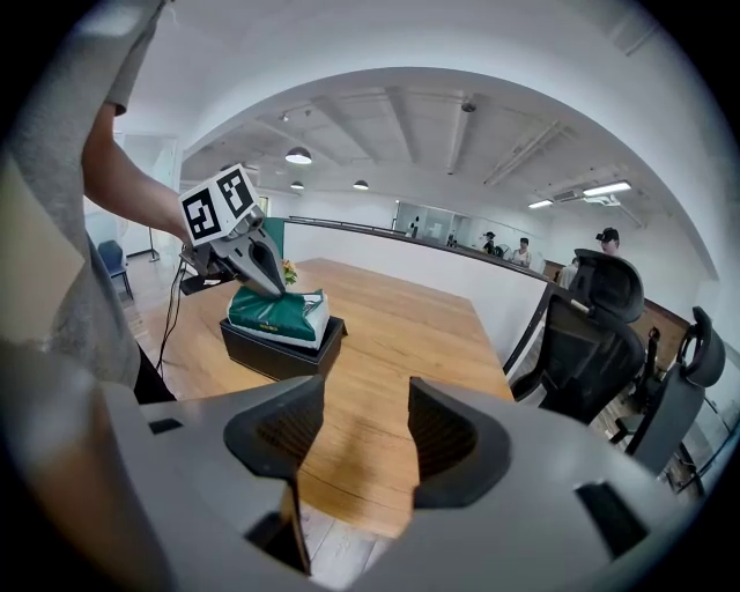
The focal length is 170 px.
Quick one: pixel (364, 371) nearer the lens than pixel (382, 206)?
Answer: yes
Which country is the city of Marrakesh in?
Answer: Morocco.
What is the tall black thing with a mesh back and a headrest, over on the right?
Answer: It is an office chair.
Is pixel (414, 206) further away from the camera than the box at (276, 349)?
Answer: yes
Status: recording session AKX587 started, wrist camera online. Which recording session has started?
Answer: Session AKX587.
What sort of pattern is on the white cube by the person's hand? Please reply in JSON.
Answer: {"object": "white cube", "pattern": "black and white square markers"}
Let me know the depth of the pack at (274, 315). Report lengths in cm.
Answer: 24.6
How far is pixel (409, 199) from where the picture was taken, in cm?
Answer: 557.1
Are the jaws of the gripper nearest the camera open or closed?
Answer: They are open, with a clear gap between them.
